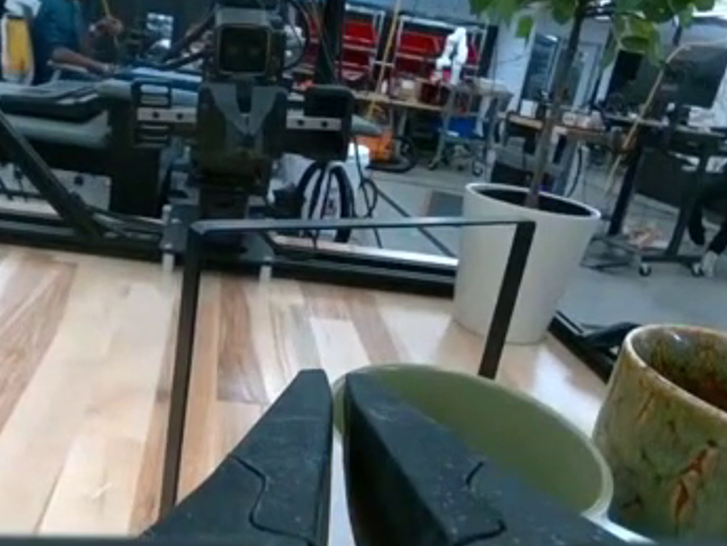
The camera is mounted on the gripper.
Input: Quick one: depth of the pale mug at [529, 439] in centimeters?
Output: 25.5 centimetres
Input: Is the separation between the spot at [156, 355] and the camera under 100 centimetres?
Output: yes
Input: For the spot at [104, 477] and the spot at [658, 538], which is farther from the camera?
Output: the spot at [104, 477]
Input: Say which is more distant from the camera: the spot at [76, 319] or the spot at [624, 477].
Output: the spot at [76, 319]
Input: Assess if the spot at [342, 369] is at a larger distance from the camera than the spot at [420, 258].
Output: no
Input: Measure how far the spot at [658, 538] and the spot at [624, 477] are from each other. (Unit: centimeters)
Output: 2.2 centimetres
Input: what is distance between the spot at [420, 258] and the pale mug at [529, 439]
(Unit: centimeters)
Output: 64.6 centimetres
